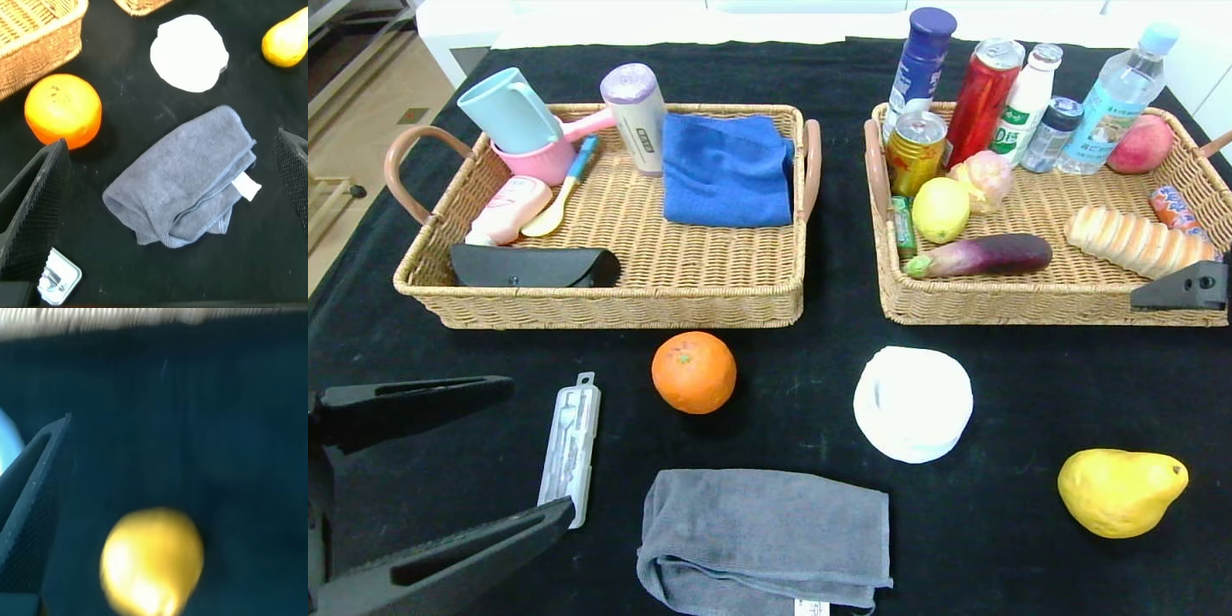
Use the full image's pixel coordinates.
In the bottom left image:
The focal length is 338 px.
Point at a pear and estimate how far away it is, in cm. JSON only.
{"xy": [152, 562], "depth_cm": 21.4}
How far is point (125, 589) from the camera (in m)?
0.219
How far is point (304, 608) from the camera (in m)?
0.276
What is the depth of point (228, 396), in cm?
24.2
